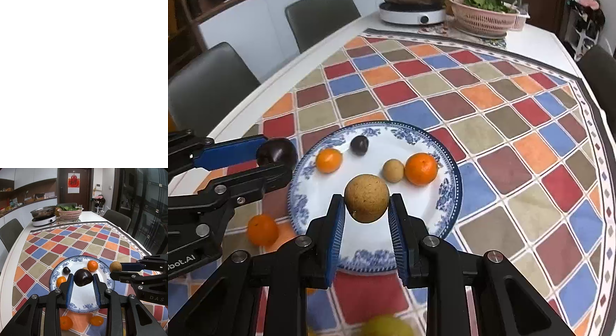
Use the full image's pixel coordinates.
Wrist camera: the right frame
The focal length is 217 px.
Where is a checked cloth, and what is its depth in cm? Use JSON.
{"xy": [521, 153], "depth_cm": 26.5}
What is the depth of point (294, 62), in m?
0.565
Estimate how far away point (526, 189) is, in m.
0.228
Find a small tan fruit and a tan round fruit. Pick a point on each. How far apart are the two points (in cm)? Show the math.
Small tan fruit: pixel (393, 170), depth ~ 25.7 cm
Tan round fruit: pixel (367, 198), depth ~ 10.4 cm
Offset in the image plane ~ 3.3 cm
Depth offset = 25.7 - 10.4 = 15.3 cm
Distance = sqrt(offset in the image plane**2 + depth offset**2) = sqrt(3.3**2 + 15.3**2) = 15.7 cm
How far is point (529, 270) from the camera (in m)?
0.159
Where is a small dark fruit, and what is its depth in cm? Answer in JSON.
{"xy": [360, 144], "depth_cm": 29.4}
